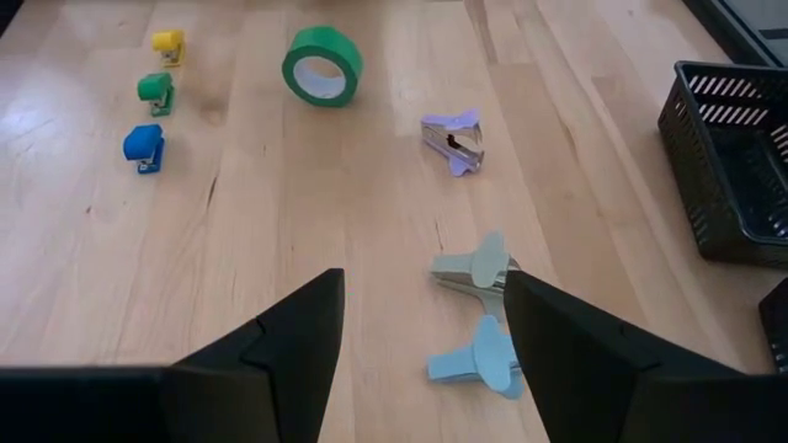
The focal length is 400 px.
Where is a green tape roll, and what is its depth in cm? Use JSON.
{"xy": [318, 42], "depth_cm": 29.9}
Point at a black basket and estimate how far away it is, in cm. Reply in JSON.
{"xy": [723, 118], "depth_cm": 32.7}
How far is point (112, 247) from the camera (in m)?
0.274
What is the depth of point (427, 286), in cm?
26.2
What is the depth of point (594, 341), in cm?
6.7
